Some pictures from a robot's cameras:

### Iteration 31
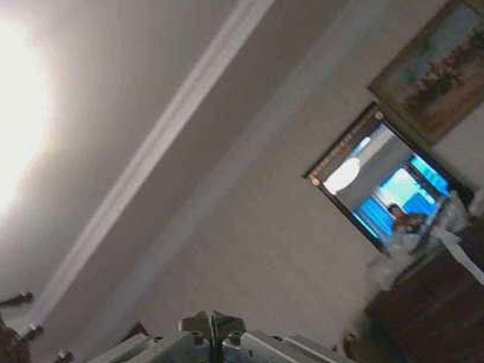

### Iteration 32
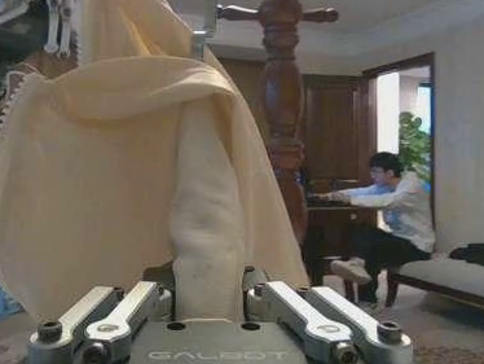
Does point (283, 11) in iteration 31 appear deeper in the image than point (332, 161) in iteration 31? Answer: No.
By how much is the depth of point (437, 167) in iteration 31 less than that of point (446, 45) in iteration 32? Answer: 1.24 m.
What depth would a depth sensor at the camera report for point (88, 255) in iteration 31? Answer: 3.55 m.
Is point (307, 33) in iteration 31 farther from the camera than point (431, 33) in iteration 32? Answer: No.
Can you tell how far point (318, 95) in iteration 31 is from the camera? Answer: 3.69 m.
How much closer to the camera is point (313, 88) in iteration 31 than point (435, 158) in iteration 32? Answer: 0.99 m.
